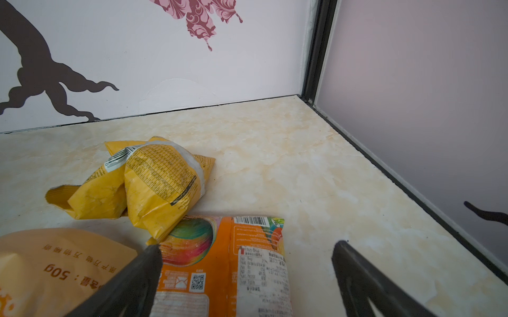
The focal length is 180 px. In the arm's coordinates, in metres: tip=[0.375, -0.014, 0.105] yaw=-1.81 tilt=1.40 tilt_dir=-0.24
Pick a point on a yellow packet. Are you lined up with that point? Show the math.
Yellow packet: pixel (55, 262)
Where the gripper would land if lowered vertically: (247, 295)
Offset right in the picture ≈ -0.137 m
Offset up in the picture ≈ 0.014 m
Picture right, in the arm's axes = (cos(yaw), sin(yaw)) = (cos(-1.81), sin(-1.81)) = (-0.237, -0.972)
Picture up, in the arm's axes = (-sin(yaw), cos(yaw)) = (0.972, -0.237)
Move = offset right · picture right + offset up · picture up = -0.137 · (-0.237, -0.972) + 0.014 · (0.972, -0.237) = (0.046, 0.130) m
Target = tip + move = (0.375, -0.014) + (0.046, 0.130) = (0.421, 0.116) m
Length of the move = √(0.046² + 0.130²) = 0.138 m
Lined up (within 0.02 m)? 0.138 ≥ 0.02, so no
